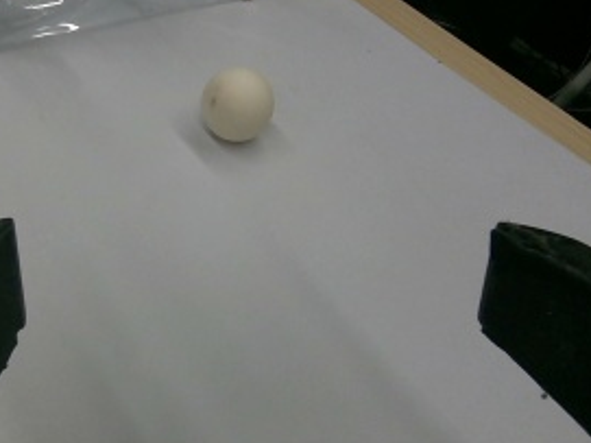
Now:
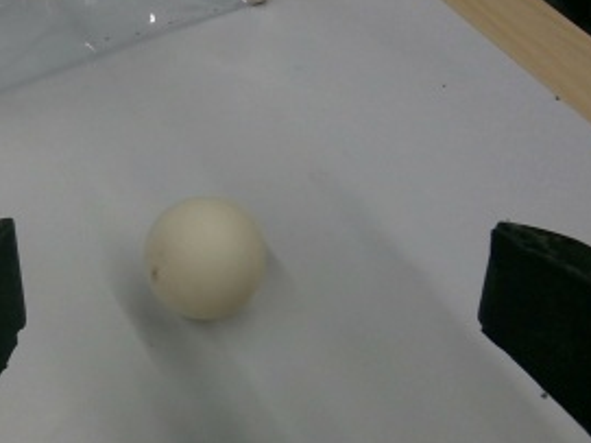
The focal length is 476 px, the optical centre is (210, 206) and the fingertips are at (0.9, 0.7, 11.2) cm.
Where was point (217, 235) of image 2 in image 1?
[249, 82]
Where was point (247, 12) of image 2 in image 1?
[239, 3]
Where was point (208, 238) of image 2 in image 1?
[244, 83]
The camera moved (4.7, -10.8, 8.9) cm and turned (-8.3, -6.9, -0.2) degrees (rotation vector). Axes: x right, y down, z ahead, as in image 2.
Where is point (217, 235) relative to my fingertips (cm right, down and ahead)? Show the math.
Same point in image 1: (249, 82)
Lens distortion: small
With the camera's turn undone = (249, 82) rotated by (8.3, 6.9, 0.2) degrees = (312, 2)
Parallax in y = 2 − 235 = -233 px
Pixels from centre = 2 − 206 = -204 px
Depth = (focal length × move down − pixels from centre × move ahead) / parallax = (476 × (-10.8) − (-204) × 8.9) / (-233) = (-5140.8 − (-1815.6)) / (-233) = -3325.2 / (-233) = 14.3 cm
Right of the camera = (x − centre x) × depth / focal length = (217 − 210) × 14.3 / 476 = 0.2 cm
Down from the camera = (y − centre y) × depth / focal length = (235 − 206) × 14.3 / 476 = 0.9 cm
From the fingertips = (right, down, depth) − fingertips = (0.2, 0.9, 14.3) − (0.9, 0.7, 11.2) = (-0.7, 0.2, 3.1) cm
Between the fingers? no
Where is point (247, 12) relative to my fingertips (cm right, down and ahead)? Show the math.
Same point in image 1: (239, 3)
Lens distortion: small
With the camera's turn undone = (239, 3) rotated by (8.3, 6.9, 0.2) degrees = (303, -88)
Parallax in y = -88 − 12 = -100 px
Pixels from centre = -88 − 206 = -294 px
Depth = (focal length × move down − pixels from centre × move ahead) / parallax = (476 × (-10.8) − (-294) × 8.9) / (-100) = (-5140.8 − (-2616.6)) / (-100) = -2524.2 / (-100) = 25.2 cm
Right of the camera = (x − centre x) × depth / focal length = (247 − 210) × 25.2 / 476 = 2.0 cm
Down from the camera = (y − centre y) × depth / focal length = (12 − 206) × 25.2 / 476 = -10.3 cm
From the fingertips = (right, down, depth) − fingertips = (2.0, -10.3, 25.2) − (0.9, 0.7, 11.2) = (1.1, -11.0, 14.0) cm
Between the fingers? no
